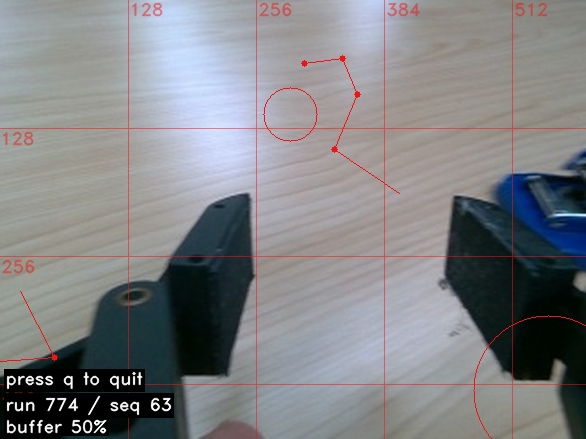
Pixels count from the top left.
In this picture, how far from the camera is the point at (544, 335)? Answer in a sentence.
The distance between the camera and the point at (544, 335) comes out to 2.7in.
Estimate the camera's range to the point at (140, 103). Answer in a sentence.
From where the picture was taken, the point at (140, 103) is about 8.6in away.
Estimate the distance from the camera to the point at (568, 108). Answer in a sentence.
The distance between the camera and the point at (568, 108) comes out to 10.0in.
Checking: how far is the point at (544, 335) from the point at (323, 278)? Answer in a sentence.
The straight-line distance between the point at (544, 335) and the point at (323, 278) is 3.4in.
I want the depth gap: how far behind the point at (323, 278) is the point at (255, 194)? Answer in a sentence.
The extra depth of the point at (255, 194) over the point at (323, 278) is 1.1in.
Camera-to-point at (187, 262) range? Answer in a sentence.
The z-distance from the camera to the point at (187, 262) is 2.8in.
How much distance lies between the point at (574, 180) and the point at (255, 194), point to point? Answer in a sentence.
The straight-line distance between the point at (574, 180) and the point at (255, 194) is 5.5in.
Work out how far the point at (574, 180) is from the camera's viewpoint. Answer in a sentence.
From the viewpoint of this photo, the point at (574, 180) is 6.6in away.
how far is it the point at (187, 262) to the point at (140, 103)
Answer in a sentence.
From the point at (187, 262) to the point at (140, 103) it is 6.9in.
